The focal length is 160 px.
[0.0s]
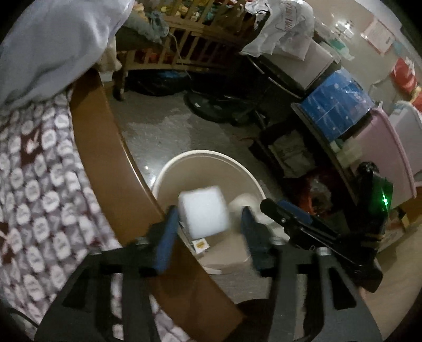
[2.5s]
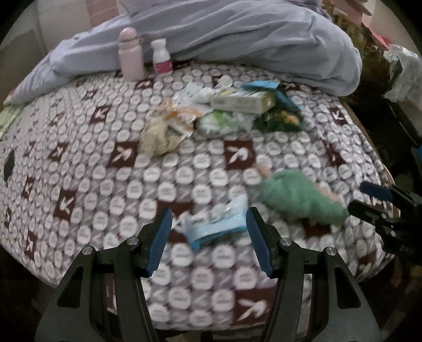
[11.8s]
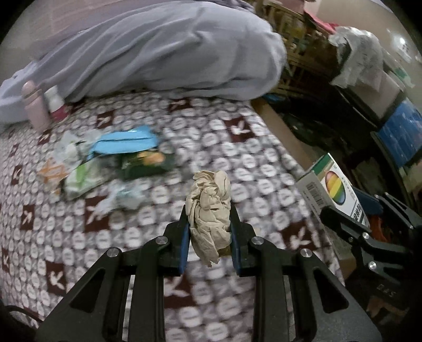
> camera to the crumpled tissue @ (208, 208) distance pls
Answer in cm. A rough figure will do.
Approximately 10 centimetres.
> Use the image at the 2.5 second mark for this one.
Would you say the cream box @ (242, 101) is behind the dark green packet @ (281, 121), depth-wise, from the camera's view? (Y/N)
N.
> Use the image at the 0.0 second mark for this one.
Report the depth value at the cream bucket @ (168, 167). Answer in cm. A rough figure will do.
Around 31 centimetres.
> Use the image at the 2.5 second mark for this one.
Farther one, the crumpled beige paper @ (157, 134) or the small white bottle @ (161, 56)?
My answer is the small white bottle.
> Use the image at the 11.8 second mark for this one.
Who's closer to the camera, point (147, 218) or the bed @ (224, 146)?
It's point (147, 218).
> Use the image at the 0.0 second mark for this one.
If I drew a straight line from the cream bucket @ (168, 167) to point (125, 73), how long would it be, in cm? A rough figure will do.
About 76 centimetres apart.
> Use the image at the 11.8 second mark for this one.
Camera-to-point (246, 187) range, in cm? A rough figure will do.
Point (246, 187) sits about 23 centimetres away.
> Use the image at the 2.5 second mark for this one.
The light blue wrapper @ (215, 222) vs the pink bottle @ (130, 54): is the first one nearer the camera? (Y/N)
Y.
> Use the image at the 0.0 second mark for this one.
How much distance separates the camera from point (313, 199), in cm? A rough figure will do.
Somewhere near 83 centimetres.
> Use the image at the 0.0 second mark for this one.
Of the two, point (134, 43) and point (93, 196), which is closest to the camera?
point (93, 196)
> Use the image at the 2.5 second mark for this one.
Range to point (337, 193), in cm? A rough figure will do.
Point (337, 193) sits about 20 centimetres away.
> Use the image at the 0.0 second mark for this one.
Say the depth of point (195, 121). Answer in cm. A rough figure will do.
It's about 98 centimetres away.
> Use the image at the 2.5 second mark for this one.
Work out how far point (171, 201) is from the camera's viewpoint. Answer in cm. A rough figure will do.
The camera is 21 centimetres from point (171, 201).
